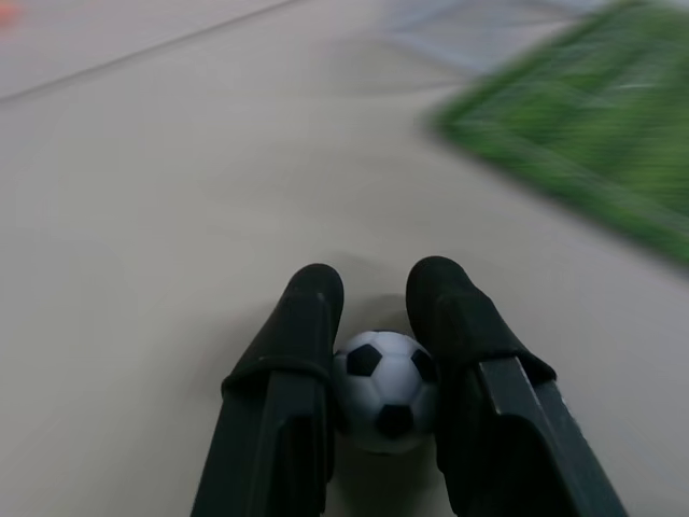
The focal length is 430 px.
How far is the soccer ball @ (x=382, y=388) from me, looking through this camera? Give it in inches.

approx. 2.8 inches

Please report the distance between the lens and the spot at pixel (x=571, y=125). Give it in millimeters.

approx. 156 millimeters

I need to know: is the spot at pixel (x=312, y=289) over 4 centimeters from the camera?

yes

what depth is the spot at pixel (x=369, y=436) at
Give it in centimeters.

approx. 7.0 centimeters

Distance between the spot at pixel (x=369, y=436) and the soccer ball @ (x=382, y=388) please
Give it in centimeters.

approx. 0.8 centimeters

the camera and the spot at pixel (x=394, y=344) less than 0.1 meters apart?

yes

